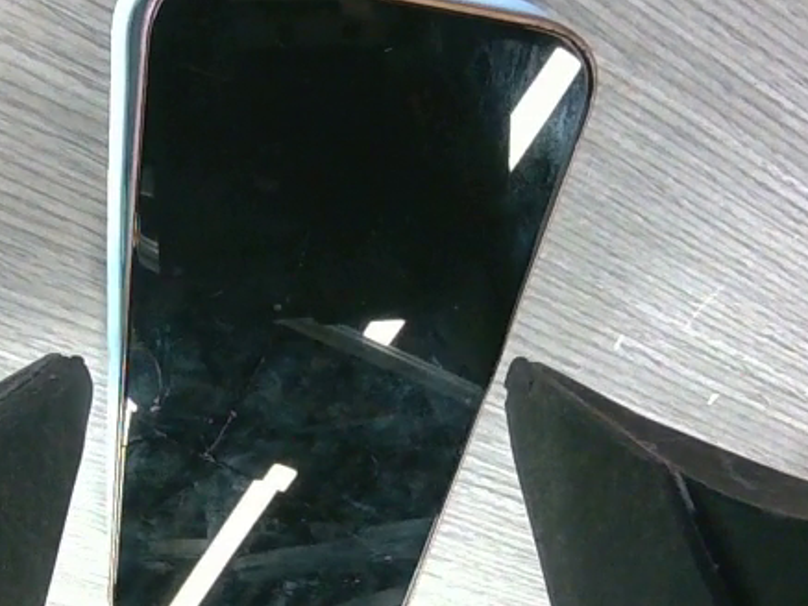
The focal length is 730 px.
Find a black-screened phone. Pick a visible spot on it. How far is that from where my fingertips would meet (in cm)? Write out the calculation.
Where the fingertips would meet: pixel (296, 381), depth ≈ 14.9 cm
Black-screened phone: pixel (328, 305), depth ≈ 14.0 cm
Forward = object depth - fingertip depth = 14.0 - 14.9 = -0.9 cm
Right of the fingertips ≈ 0.6 cm
Down from the fingertips ≈ -1.6 cm
Distance = √(forward² + right² + down²) = √((-0.9)² + 0.6² + (-1.6)²) = 1.9 cm
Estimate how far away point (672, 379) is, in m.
0.18
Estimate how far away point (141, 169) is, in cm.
12.5
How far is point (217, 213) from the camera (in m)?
0.13
